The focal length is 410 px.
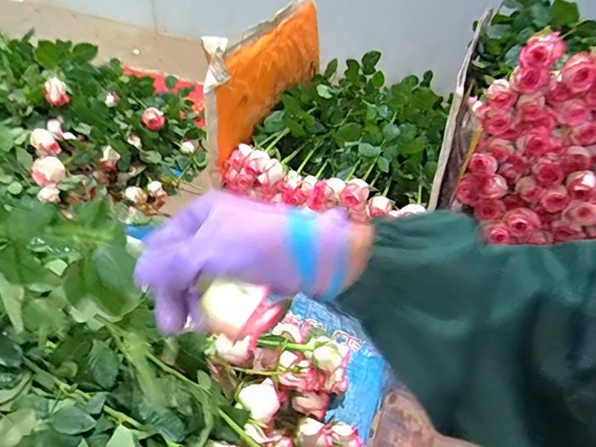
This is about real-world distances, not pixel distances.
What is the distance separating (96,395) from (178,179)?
0.660 m

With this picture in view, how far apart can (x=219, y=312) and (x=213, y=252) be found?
36mm

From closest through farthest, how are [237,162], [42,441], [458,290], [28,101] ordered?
[458,290], [42,441], [237,162], [28,101]

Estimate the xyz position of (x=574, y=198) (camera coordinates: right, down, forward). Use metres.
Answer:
(0.402, -0.036, 0.604)

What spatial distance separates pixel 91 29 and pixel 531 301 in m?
2.232

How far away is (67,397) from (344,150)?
2.032 feet

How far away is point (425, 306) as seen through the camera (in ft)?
0.788

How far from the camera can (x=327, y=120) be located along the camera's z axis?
870 millimetres

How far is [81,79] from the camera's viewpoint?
101.1cm

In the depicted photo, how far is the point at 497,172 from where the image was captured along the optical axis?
667 millimetres

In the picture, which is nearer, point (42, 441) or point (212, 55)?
point (42, 441)

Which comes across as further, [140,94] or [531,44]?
[140,94]

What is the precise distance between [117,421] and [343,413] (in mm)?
334

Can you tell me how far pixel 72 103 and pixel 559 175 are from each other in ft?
3.208

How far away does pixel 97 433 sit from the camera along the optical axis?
1.533ft

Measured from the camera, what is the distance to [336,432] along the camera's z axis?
1.908 feet

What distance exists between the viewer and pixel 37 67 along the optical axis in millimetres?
1002

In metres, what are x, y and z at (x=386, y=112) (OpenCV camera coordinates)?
(0.197, -0.250, 0.925)

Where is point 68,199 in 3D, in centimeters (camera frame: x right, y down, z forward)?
(-50.8, -5.4, 89.4)

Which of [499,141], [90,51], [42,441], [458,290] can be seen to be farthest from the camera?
[90,51]

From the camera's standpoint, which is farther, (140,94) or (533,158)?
(140,94)

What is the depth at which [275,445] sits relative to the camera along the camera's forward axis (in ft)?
1.784

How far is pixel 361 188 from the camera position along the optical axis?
679 mm
